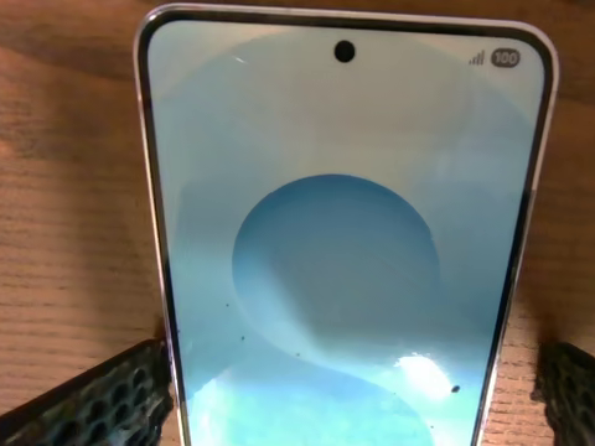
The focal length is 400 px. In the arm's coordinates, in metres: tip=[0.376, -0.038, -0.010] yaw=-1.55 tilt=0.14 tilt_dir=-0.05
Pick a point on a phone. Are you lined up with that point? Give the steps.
Phone: pixel (343, 125)
Where the gripper would land: (350, 365)
Gap right in the picture ≈ -0.002 m
Gap up in the picture ≈ 0.056 m
Picture right, in the arm's axes = (cos(yaw), sin(yaw)) = (cos(-1.55), sin(-1.55)) = (0.021, -1.000)
Picture up, in the arm's axes = (-sin(yaw), cos(yaw)) = (1.000, 0.021)
Move = gap right * picture right + gap up * picture up = -0.002 * (0.021, -1.000) + 0.056 * (1.000, 0.021) = (0.056, 0.003) m
Goal = tip + move = (0.376, -0.038) + (0.056, 0.003) = (0.432, -0.035) m
Distance to move = sqrt(0.056^2 + 0.003^2) = 0.056 m
Lined up (within 0.02 m)? 0.056 >= 0.02, so no
